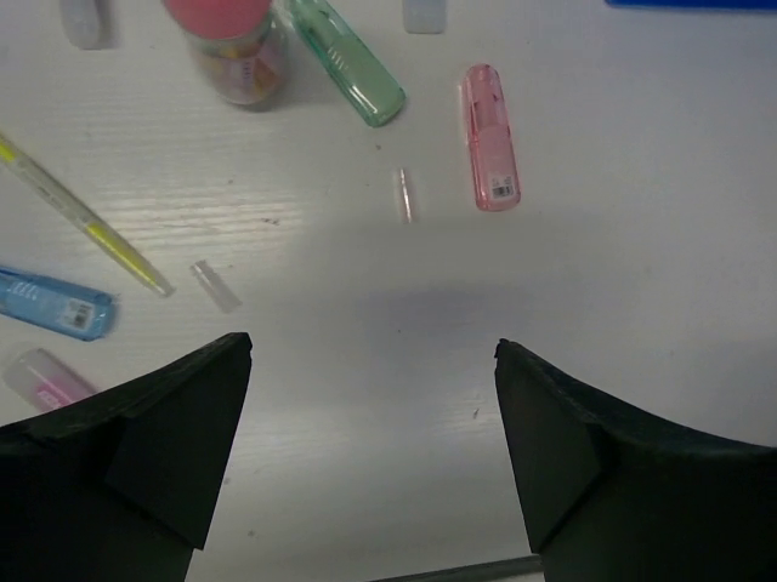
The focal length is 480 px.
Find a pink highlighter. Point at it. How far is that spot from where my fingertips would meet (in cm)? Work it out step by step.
Where the fingertips would meet: at (369, 348), depth: about 14.9 cm
Pink highlighter: at (489, 138), depth: about 28.0 cm
Ahead = object depth - fingertip depth = 28.0 - 14.9 = 13.1 cm
Right of the fingertips: about 6.6 cm
Down from the fingertips: about -10.9 cm
Straight-line distance = sqrt(ahead^2 + right^2 + down^2) = sqrt(13.1^2 + 6.6^2 + (-10.9)^2) = 18.3 cm
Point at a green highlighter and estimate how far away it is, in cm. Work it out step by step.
Pixel: (368, 85)
Opposite edges: (327, 70), (361, 42)
Size in the image = sqrt((361 - 327)^2 + (70 - 42)^2) = 44 px
Real size: about 2.4 cm
Distance = focal length * real size / size in the image = 480 * 2.4 / 44 = 26.2 cm
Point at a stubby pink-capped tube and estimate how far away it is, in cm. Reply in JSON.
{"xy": [37, 375], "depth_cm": 25.6}
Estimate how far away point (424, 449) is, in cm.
30.8
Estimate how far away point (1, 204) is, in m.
0.252
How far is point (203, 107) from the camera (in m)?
0.263
